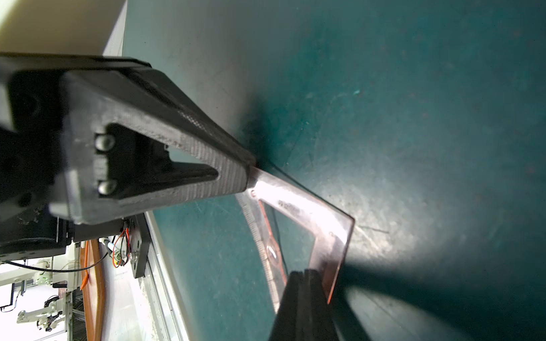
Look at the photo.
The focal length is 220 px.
Which is nearer to the camera, would you say: the triangle seen at column 316, row 213 or the surface at column 421, row 102? -> I'd say the surface at column 421, row 102.
How far into the scene is the surface at column 109, row 336, counting from the camera? -> Its depth is about 44.7cm.
Next: depth of the surface at column 174, row 222 minus depth of the surface at column 272, row 37. -> Close to 9.9cm.
Who is nearer to the camera, the surface at column 396, row 217 or the surface at column 126, row 306? -> The nearer one is the surface at column 396, row 217.
What is the Euclidean distance between the surface at column 421, row 102 and the triangle seen at column 316, row 213? -> Around 5.7cm, point to point.
Compute the depth of the surface at column 363, row 140 in camera coordinates. -> Roughly 8.3cm from the viewpoint.
